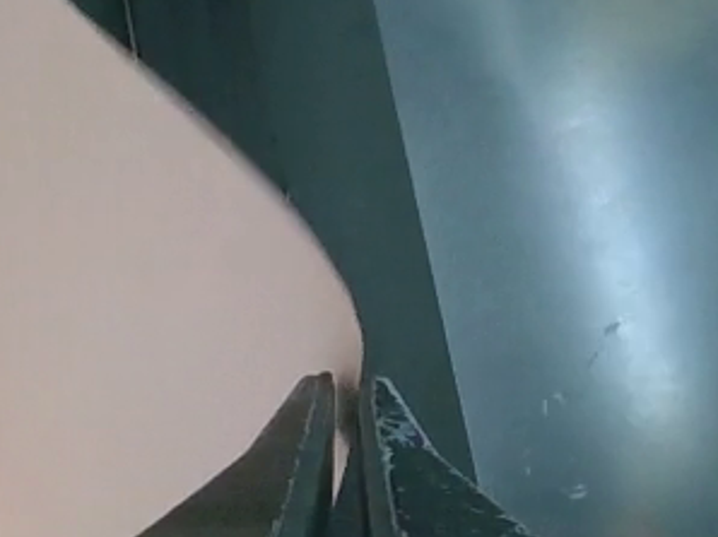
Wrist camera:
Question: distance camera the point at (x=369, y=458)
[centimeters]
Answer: 10.5 cm

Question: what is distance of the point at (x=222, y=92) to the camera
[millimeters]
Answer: 483 mm

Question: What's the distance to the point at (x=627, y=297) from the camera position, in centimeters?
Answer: 51.3 cm

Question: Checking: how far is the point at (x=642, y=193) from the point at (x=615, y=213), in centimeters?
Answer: 2.1 cm

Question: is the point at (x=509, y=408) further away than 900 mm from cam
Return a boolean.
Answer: false

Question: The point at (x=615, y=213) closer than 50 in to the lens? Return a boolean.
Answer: true

